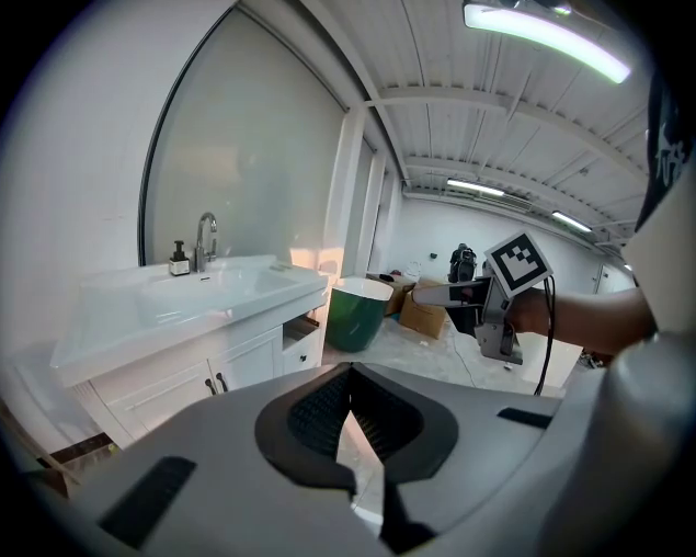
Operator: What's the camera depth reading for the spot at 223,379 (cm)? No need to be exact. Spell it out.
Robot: Thirty-eight centimetres.
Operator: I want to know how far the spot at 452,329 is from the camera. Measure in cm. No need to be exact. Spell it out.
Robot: Two hundred thirty-two centimetres.
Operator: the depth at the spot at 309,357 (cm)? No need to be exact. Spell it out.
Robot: Eighty-four centimetres.
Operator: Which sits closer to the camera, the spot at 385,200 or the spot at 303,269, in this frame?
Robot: The spot at 303,269.
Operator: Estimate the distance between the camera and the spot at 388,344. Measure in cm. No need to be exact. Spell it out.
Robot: One hundred seventy-three centimetres.
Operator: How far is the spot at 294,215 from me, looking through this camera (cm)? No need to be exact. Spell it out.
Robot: One hundred thirty-six centimetres.
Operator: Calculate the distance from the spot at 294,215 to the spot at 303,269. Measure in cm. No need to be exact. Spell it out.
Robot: Sixty-seven centimetres.
